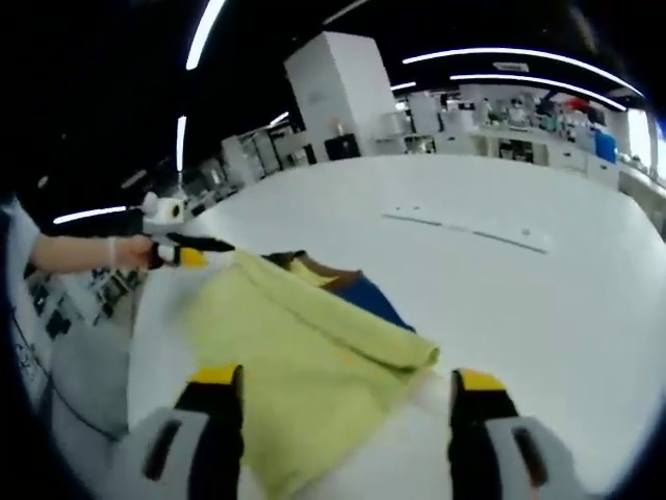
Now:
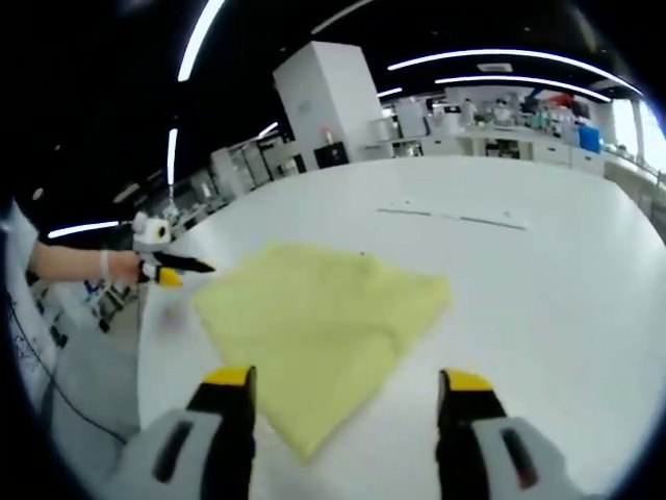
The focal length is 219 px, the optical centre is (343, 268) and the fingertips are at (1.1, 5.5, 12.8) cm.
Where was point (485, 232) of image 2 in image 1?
[500, 255]
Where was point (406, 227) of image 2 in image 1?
[411, 241]
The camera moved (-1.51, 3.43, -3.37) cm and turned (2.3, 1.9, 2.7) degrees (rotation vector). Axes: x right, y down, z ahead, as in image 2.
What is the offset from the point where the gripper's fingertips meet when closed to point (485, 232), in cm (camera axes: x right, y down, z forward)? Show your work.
In image 1: (500, 255)
Lens distortion: too large to triangulate
Estimated depth ≈ 26.9 cm
Right of the camera ≈ 20.7 cm
Down from the camera ≈ -5.2 cm
From the fingertips = (right, down, depth) - fingertips = (20.7, -5.2, 26.9) - (1.1, 5.5, 12.8) = (19.6, -10.7, 14.1) cm
Between the fingers? no
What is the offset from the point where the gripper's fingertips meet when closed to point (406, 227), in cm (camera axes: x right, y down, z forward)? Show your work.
In image 1: (411, 241)
Lens distortion: small
Without the rotation = (411, 241) rotated by (-2.3, -1.9, -2.7) degrees = (402, 247)
Shift in y = 247 - 227 = 20 px
Pixels from centre = 247 - 268 = -21 px
Depth = (focal length * move down - pixels from centre * move ahead) / shift = (219 * 3.43 - (-21) * (-3.37)) / 20 = (751.17 - 70.77) / 20 = 680.4 / 20 = 34.0 cm
Right of the camera ≈ 10.1 cm
Down from the camera ≈ -6.6 cm
From the fingertips = (right, down, depth) - fingertips = (10.1, -6.6, 34.0) - (1.1, 5.5, 12.8) = (9.0, -12.1, 21.2) cm
Between the fingers? no
